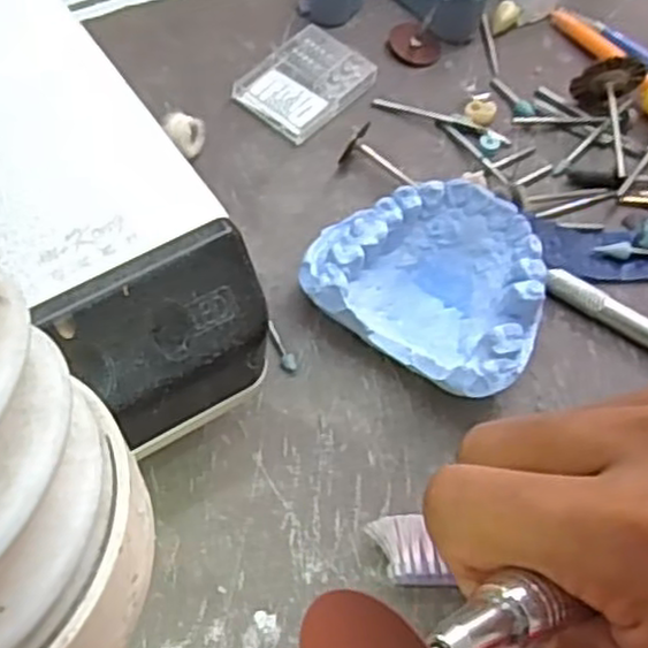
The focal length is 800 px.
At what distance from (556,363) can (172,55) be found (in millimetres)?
180

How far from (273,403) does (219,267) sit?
6.7 cm

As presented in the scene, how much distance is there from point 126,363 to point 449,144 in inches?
6.81

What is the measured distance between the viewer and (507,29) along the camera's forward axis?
1.133 feet

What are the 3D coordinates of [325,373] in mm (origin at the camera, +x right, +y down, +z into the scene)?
(-1, 16, 254)

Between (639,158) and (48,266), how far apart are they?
22.4cm

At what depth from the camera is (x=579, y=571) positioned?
0.150m

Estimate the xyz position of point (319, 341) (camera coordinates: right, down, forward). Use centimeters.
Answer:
(-0.3, 0.6, 25.9)

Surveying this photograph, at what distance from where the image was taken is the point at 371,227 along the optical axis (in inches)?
10.00

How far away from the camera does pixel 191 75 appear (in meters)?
0.309

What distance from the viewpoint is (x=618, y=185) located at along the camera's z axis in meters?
0.306

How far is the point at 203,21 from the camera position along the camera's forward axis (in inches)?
12.85

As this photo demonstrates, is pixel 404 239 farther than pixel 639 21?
No

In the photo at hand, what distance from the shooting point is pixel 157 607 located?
0.680ft

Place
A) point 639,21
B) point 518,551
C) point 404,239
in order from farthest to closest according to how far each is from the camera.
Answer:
point 639,21 → point 404,239 → point 518,551

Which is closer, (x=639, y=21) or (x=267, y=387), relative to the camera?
(x=267, y=387)

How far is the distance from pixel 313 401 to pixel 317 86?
0.128m

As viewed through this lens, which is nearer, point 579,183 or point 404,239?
point 404,239

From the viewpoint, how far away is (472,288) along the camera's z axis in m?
0.262

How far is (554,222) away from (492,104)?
0.055 meters

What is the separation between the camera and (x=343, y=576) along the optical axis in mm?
222

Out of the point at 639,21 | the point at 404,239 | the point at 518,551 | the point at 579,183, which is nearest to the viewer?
the point at 518,551

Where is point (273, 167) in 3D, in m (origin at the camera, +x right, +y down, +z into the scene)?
(-0.020, -0.055, 0.293)
